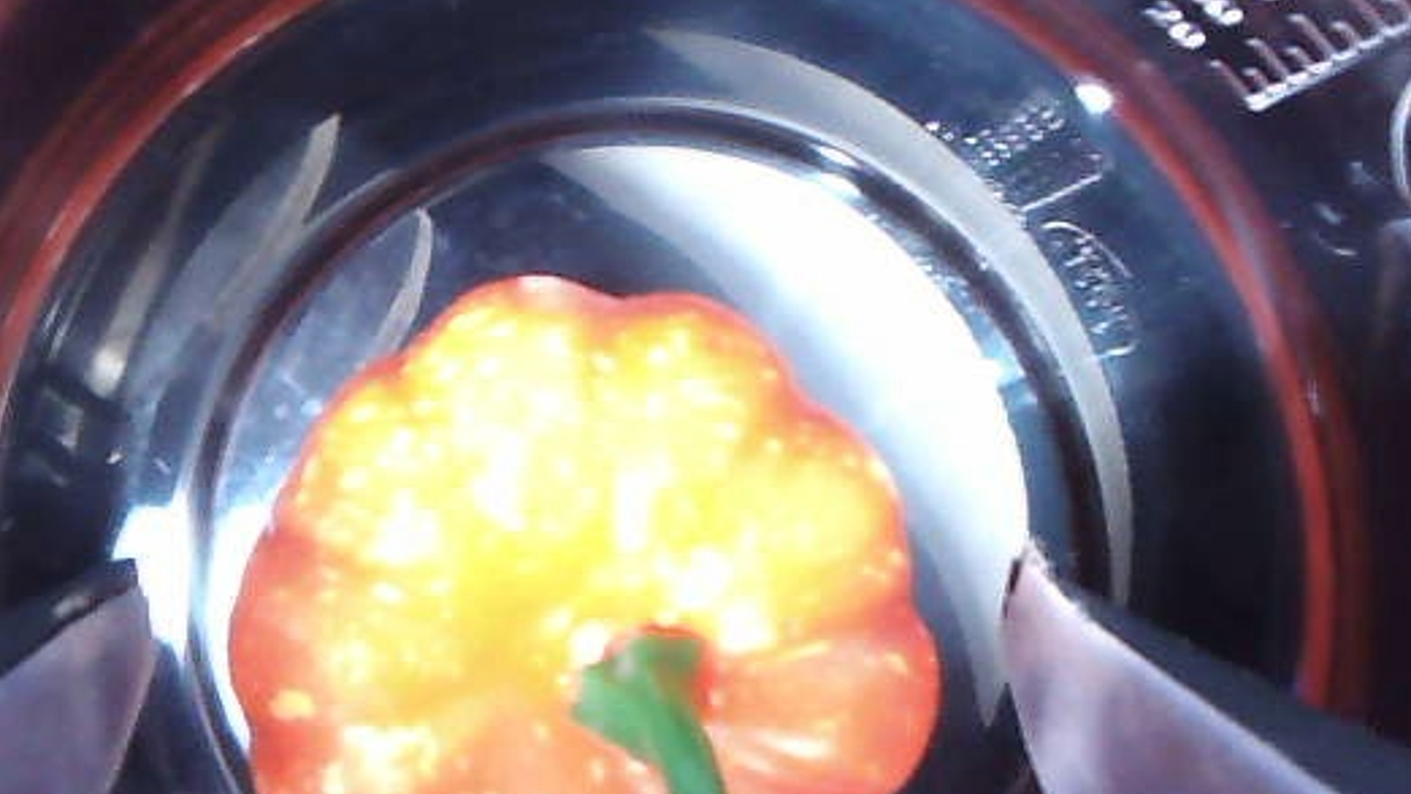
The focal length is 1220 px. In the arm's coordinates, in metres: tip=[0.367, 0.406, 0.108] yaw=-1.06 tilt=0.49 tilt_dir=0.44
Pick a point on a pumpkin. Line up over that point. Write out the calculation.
Pumpkin: pixel (589, 749)
Going straight down, the gripper lands at: (581, 589)
Gap right in the picture ≈ 0.000 m
Gap up in the picture ≈ -0.014 m
Picture right, in the arm's axes = (cos(yaw), sin(yaw)) = (cos(-1.06), sin(-1.06)) = (0.489, -0.872)
Picture up, in the arm's axes = (-sin(yaw), cos(yaw)) = (0.872, 0.489)
Move = gap right · picture right + gap up · picture up = 0.000 · (0.489, -0.872) + (-0.014) · (0.872, 0.489) = (-0.012, -0.007) m
Goal = tip + move = (0.367, 0.406) + (-0.012, -0.007) = (0.355, 0.399) m
Length of the move = √((-0.012)² + (-0.007)²) = 0.014 m
Lined up to begin with (within 0.02 m)? 0.014 < 0.02, so yes
